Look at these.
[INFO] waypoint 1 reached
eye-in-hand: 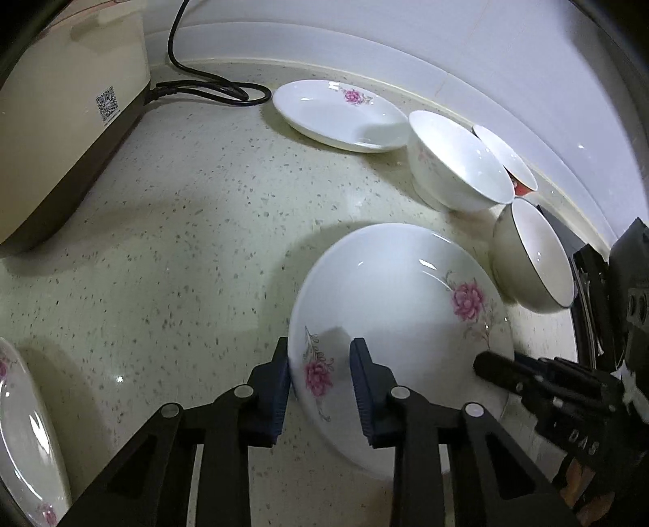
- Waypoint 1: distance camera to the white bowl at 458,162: 213 mm
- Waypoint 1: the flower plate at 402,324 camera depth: 156 mm
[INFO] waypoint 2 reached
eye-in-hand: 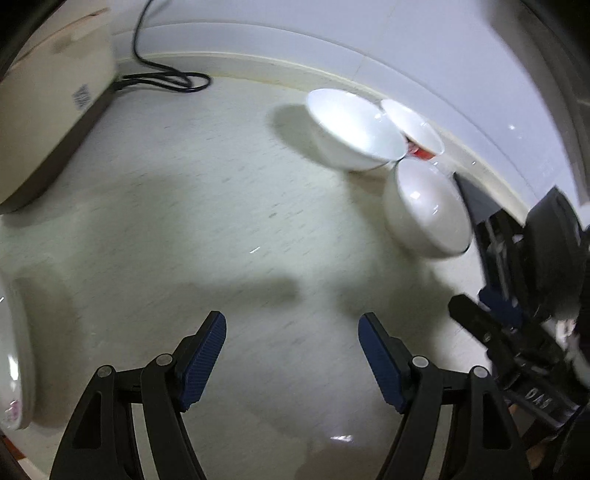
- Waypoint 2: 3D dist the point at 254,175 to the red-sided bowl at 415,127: 269 mm
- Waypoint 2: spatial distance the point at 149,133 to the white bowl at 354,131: 255 mm
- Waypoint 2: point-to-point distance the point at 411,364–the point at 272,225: 152 mm
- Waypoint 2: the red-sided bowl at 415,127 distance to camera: 279 mm
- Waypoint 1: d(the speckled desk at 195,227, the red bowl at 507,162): 377 mm
